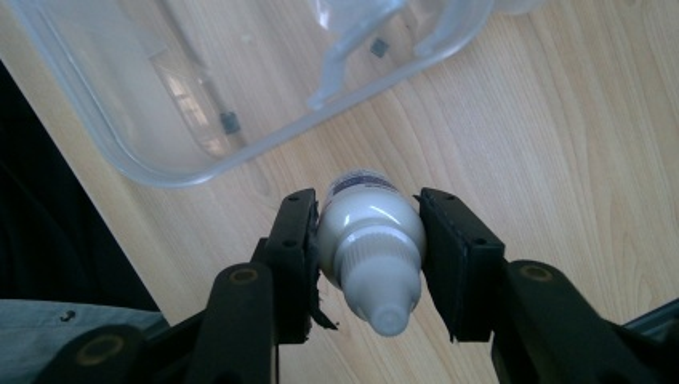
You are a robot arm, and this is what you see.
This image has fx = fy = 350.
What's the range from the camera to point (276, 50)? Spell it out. Ten inches.
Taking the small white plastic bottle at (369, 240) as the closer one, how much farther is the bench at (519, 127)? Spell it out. Seven inches.
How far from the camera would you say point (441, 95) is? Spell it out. Ten inches.
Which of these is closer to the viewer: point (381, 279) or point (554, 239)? Point (381, 279).
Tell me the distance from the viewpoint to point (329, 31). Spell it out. Ten inches.
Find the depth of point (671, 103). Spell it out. Ten inches.
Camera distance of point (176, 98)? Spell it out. Ten inches.
